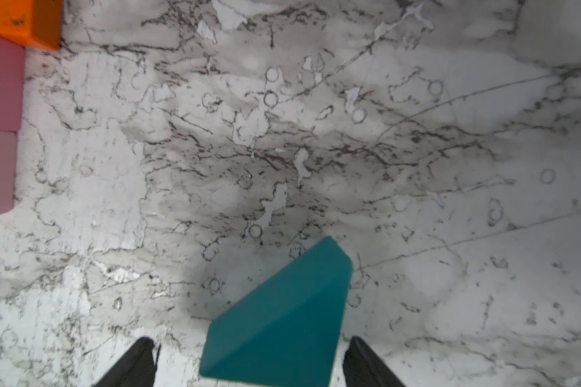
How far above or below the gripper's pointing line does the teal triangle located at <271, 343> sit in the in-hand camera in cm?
Up 1.3 cm
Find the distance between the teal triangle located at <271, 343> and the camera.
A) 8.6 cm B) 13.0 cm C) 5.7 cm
A
